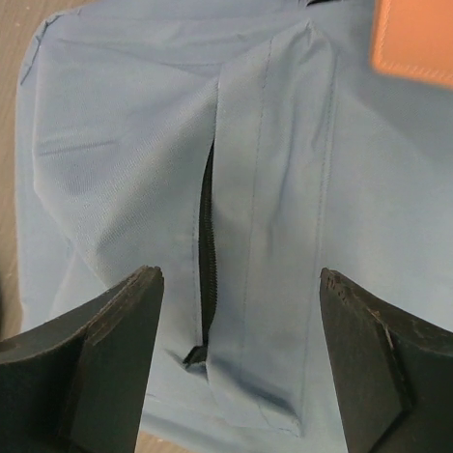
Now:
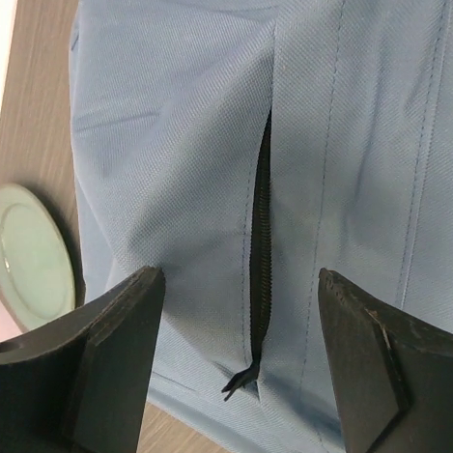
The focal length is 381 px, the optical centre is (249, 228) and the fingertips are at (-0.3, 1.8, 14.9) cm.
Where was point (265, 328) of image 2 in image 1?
[211, 317]
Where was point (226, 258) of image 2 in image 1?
[179, 259]
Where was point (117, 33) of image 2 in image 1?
[78, 74]
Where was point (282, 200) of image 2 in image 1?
[221, 213]
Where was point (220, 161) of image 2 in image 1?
[174, 181]
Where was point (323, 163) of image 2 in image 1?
[253, 183]
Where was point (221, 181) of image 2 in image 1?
[174, 197]
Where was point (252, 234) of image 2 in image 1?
[199, 239]
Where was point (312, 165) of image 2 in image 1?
[245, 184]
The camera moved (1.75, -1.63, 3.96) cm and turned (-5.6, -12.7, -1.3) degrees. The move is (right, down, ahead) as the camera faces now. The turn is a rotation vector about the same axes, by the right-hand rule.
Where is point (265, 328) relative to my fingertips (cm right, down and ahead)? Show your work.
Same point in image 1: (211, 317)
Lens distortion: small
With the camera's turn undone = (211, 317) rotated by (5.6, 12.7, 1.3) degrees = (294, 279)
Disparity in y = 279 - 328 = -49 px
Pixels from centre = 279 - 228 = 51 px
Depth = (focal length × move down - pixels from centre × move ahead) / disparity = (381 × (-1.63) - 51 × 3.96) / (-49) = (-621.03 - 201.96) / (-49) = -822.99 / (-49) = 16.8 cm
Right of the camera = (x - centre x) × depth / focal length = (265 - 249) × 16.8 / 381 = 0.7 cm
Down from the camera = (y - centre y) × depth / focal length = (328 - 228) × 16.8 / 381 = 4.4 cm
From the fingertips = (right, down, depth) - fingertips = (0.7, 4.4, 16.8) - (-0.3, 1.8, 14.9) = (1.0, 2.6, 1.9) cm
Between the fingers? no
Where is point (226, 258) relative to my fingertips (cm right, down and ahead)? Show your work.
Same point in image 1: (179, 259)
Lens distortion: small
With the camera's turn undone = (179, 259) rotated by (5.6, 12.7, 1.3) degrees = (264, 221)
Disparity in x = 264 - 226 = 38 px
Pixels from centre = 264 - 249 = 15 px
Depth = (focal length × move right - pixels from centre × move ahead) / disparity = (381 × 1.75 - 15 × 3.96) / 38 = (666.75 - 59.4) / 38 = 607.35 / 38 = 16.0 cm
Right of the camera = (x - centre x) × depth / focal length = (226 - 249) × 16.0 / 381 = -1.0 cm
Down from the camera = (y - centre y) × depth / focal length = (258 - 228) × 16.0 / 381 = 1.3 cm
From the fingertips = (right, down, depth) - fingertips = (-1.0, 1.3, 16.0) - (-0.3, 1.8, 14.9) = (-0.7, -0.5, 1.1) cm
Between the fingers? maybe
